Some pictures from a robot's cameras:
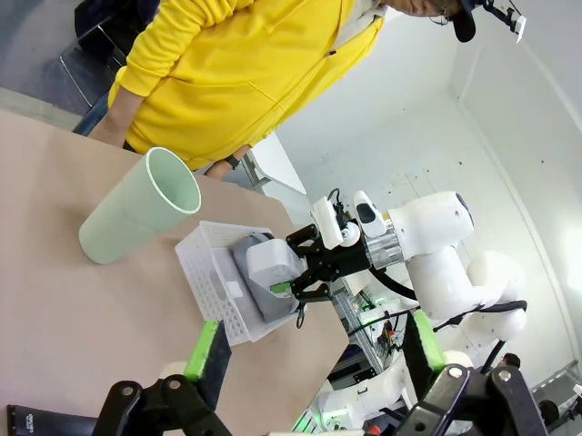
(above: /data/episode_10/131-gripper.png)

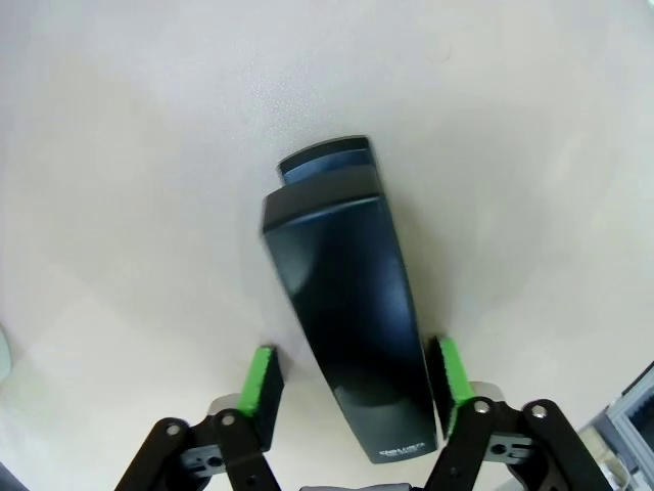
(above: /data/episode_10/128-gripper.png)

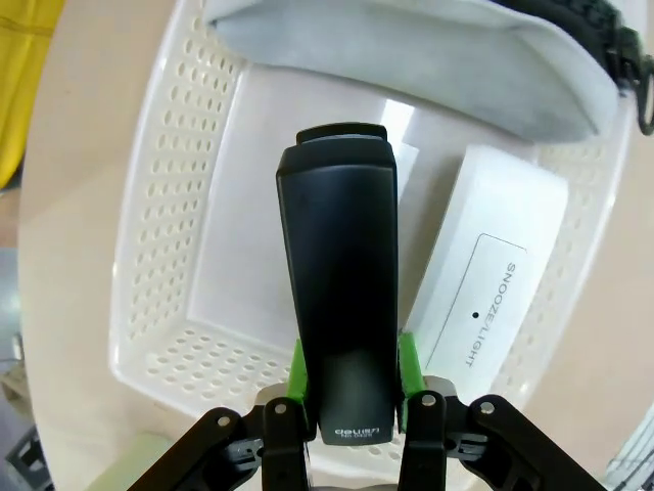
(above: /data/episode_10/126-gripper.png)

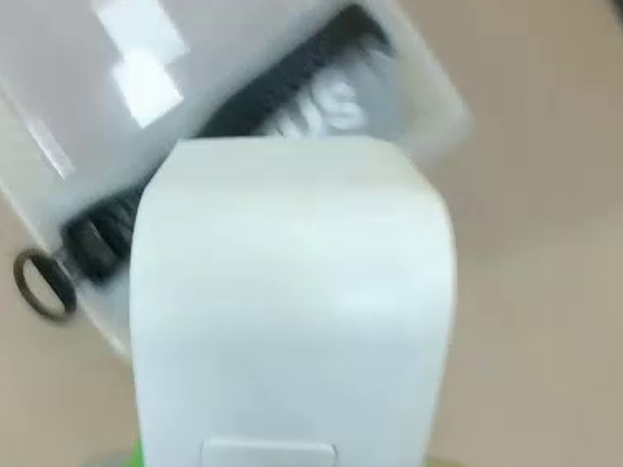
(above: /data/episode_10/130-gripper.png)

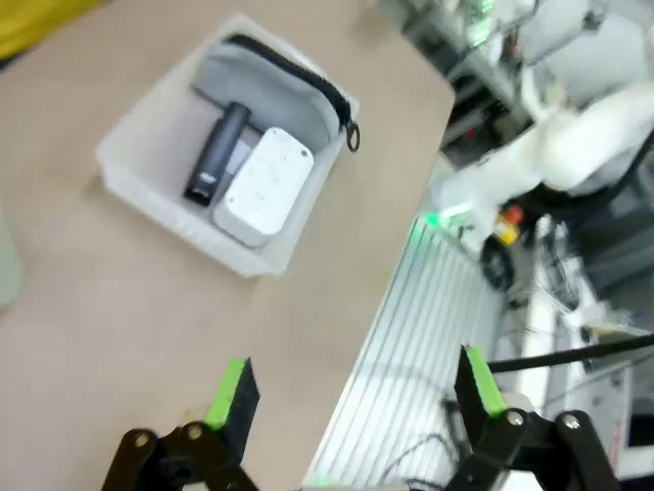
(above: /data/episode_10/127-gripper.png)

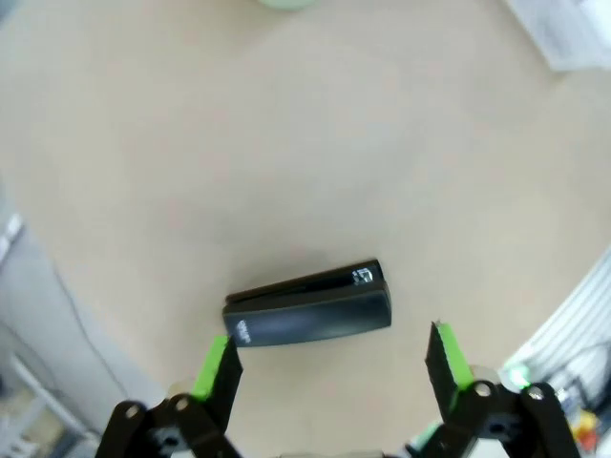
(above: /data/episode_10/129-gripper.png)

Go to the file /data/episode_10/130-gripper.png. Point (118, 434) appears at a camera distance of 35.6 cm.
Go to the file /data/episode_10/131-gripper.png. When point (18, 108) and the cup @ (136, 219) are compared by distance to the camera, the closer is the cup @ (136, 219).
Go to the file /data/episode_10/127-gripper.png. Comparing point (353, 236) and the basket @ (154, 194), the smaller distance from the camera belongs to the basket @ (154, 194).
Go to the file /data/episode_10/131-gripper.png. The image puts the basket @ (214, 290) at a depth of 50.8 cm.
